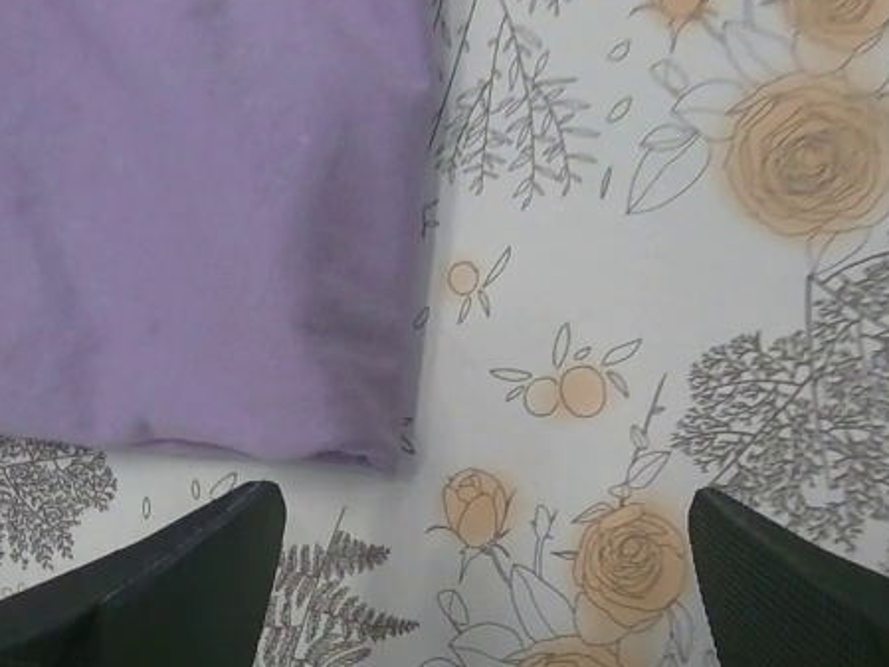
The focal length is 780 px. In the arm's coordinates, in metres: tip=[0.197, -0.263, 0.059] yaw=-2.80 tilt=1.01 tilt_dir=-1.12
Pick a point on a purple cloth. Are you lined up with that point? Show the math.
Purple cloth: pixel (149, 135)
Spot straight below the gripper: (511, 503)
Offset right in the image ≈ -0.088 m
Offset up in the image ≈ 0.091 m
Image right, in the arm's axes = (cos(yaw), sin(yaw)) = (cos(-2.80), sin(-2.80)) = (-0.942, -0.335)
Image up, in the arm's axes = (-sin(yaw), cos(yaw)) = (0.335, -0.942)
Move = offset right × image right + offset up × image up = -0.088 × (-0.942, -0.335) + 0.091 × (0.335, -0.942) = (0.113, -0.056) m
Goal = tip + move = (0.197, -0.263) + (0.113, -0.056) = (0.310, -0.319) m
Distance to move = √(0.113² + (-0.056)²) = 0.126 m
Lined up (within 0.02 m)? 0.126 ≥ 0.02, so no
